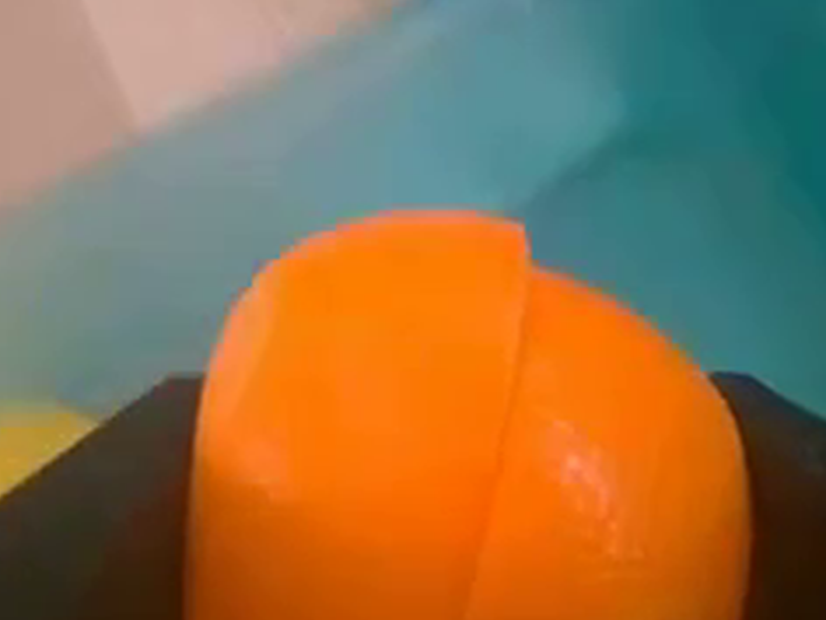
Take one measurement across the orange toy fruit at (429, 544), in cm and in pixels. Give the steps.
Actual span ≈ 4.3 cm
Edges: (187, 544), (747, 544)
Apparent span = 747 − 187 = 560 px
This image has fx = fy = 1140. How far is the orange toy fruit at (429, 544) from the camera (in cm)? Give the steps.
Depth = focal length × actual span / apparent span = 1140 × 4.3 / 560 = 8.8 cm
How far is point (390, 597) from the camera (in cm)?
8.2
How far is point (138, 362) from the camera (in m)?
0.202
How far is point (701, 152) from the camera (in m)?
0.185
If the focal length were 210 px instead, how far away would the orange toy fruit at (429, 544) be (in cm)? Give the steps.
Depth = focal length × actual span / apparent span = 210 × 4.3 / 560 = 1.6 cm
